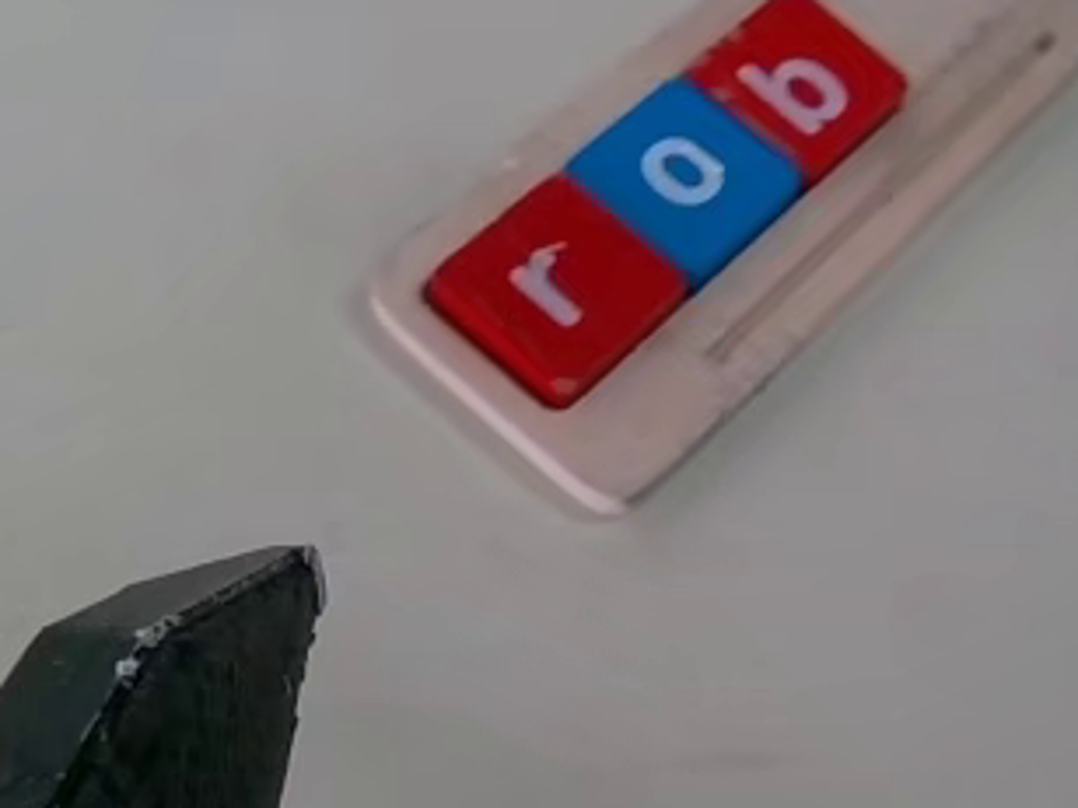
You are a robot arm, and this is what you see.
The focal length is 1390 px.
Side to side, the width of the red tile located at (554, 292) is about 31 millimeters.
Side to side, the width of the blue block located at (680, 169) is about 31 millimeters.
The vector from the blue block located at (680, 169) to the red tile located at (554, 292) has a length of 34 millimeters.
